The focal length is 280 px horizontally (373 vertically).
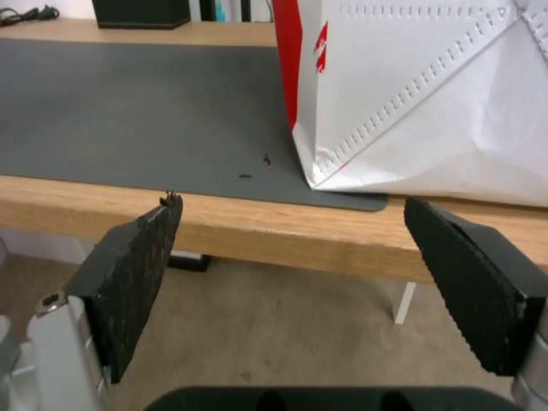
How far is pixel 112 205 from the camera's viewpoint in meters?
0.226

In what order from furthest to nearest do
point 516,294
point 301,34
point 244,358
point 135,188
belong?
1. point 244,358
2. point 135,188
3. point 301,34
4. point 516,294

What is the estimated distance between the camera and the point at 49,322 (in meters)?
0.064

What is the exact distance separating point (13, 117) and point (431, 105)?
1.478 ft

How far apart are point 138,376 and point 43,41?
2.626ft

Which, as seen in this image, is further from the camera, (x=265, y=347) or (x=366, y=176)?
(x=265, y=347)

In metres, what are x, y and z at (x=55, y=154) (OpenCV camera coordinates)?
(-0.219, -0.037, 0.273)

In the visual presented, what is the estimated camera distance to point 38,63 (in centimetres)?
49.0

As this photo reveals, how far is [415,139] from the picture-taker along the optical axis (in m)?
0.197

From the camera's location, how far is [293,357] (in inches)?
38.98

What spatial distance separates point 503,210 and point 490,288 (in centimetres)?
17.6

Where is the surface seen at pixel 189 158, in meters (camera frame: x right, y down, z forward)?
(-0.082, -0.033, 0.265)

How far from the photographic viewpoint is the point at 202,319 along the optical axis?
1.082 m

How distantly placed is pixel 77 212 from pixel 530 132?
33.8 cm

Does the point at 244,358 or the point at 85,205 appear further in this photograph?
the point at 244,358

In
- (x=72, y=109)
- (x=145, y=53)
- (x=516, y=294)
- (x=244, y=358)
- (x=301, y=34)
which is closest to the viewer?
(x=516, y=294)

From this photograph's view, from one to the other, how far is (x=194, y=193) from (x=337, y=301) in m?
0.989

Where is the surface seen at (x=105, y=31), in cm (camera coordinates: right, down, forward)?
(-41.9, -32.1, 67.7)

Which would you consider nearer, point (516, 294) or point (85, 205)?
point (516, 294)

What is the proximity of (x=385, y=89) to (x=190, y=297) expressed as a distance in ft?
3.607

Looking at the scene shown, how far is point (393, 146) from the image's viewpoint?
0.202 metres

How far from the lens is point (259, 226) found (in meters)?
0.211

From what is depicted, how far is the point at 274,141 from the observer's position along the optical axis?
28.5 cm
